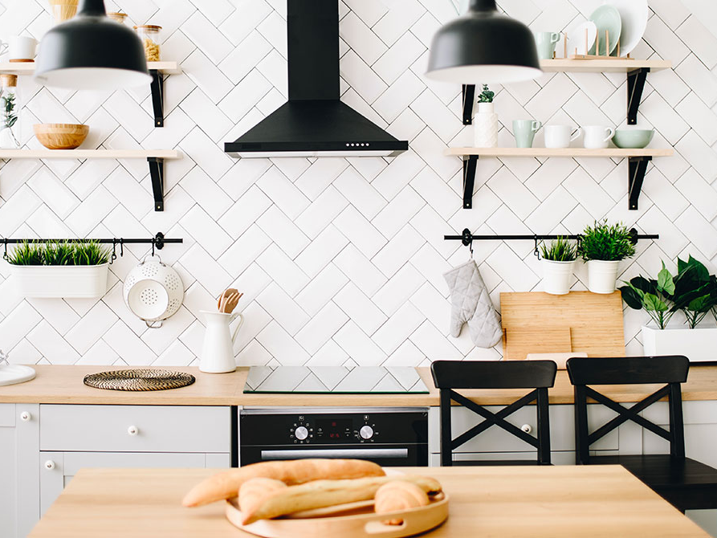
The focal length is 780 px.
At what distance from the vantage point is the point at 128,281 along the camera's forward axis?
10.2 feet

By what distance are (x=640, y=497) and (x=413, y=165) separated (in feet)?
6.18

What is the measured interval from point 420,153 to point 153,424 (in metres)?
1.50

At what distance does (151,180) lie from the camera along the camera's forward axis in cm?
313

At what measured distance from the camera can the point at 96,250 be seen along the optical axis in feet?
10.1

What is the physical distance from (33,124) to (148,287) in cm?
83

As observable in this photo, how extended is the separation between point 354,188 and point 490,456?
1191 millimetres

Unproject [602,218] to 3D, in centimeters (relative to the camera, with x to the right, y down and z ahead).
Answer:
(102, -21, 330)

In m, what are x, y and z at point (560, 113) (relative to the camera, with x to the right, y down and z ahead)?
(0.84, -0.64, 3.27)

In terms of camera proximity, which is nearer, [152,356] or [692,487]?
[692,487]

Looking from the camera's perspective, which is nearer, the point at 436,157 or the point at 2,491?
the point at 2,491

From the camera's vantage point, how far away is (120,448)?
2.69m

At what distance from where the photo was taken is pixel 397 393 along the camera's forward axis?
107 inches

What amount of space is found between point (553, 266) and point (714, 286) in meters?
0.66

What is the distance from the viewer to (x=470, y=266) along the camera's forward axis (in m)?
3.20

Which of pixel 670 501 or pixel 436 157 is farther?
pixel 436 157

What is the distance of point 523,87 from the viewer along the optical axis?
324cm

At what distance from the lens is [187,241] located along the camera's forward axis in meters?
3.20

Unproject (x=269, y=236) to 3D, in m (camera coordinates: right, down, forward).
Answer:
(-0.37, -0.13, 3.21)

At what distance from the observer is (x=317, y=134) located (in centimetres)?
281

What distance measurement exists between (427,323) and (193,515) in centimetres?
194
